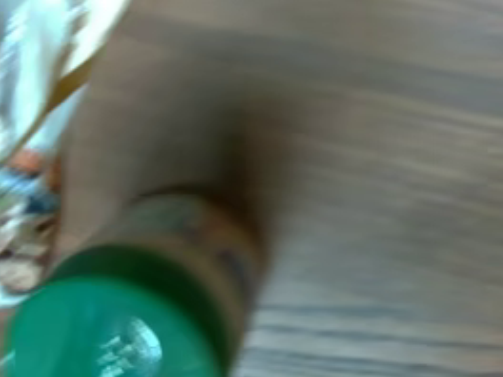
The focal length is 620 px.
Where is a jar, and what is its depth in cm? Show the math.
Position in the image: (126, 328)
Edge pixels: (37, 291), (231, 360)
Apparent size = sqrt((231 - 37)^2 + (360 - 291)^2) = 206 px
Actual size: about 5.7 cm
Depth = focal length * actual size / apparent size = 620 * 5.7 / 206 = 17.2 cm
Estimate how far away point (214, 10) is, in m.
0.218
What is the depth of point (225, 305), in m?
0.190
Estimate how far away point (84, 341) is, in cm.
17.0
